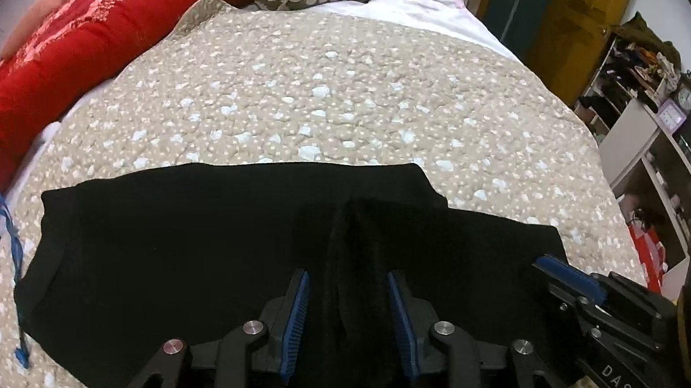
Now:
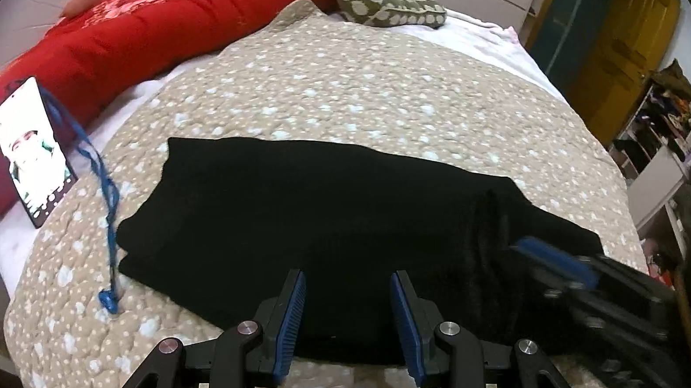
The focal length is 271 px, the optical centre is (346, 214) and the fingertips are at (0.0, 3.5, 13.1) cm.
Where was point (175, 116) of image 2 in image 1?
[62, 160]
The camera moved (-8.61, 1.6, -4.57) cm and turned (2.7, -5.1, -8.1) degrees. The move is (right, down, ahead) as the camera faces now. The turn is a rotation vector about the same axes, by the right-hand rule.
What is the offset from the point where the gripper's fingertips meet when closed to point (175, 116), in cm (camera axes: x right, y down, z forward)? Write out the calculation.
Same point in image 1: (62, 160)
Lens distortion: too large to triangulate
Depth ≈ 22.8 cm
Right of the camera ≈ -17.8 cm
Down from the camera ≈ -10.3 cm
Offset = (right, down, depth) - fingertips = (-17.8, -10.3, 22.8) - (0.0, 3.5, 13.1) = (-17.8, -13.8, 9.7) cm
If I closed now, would that point be between the fingertips? no
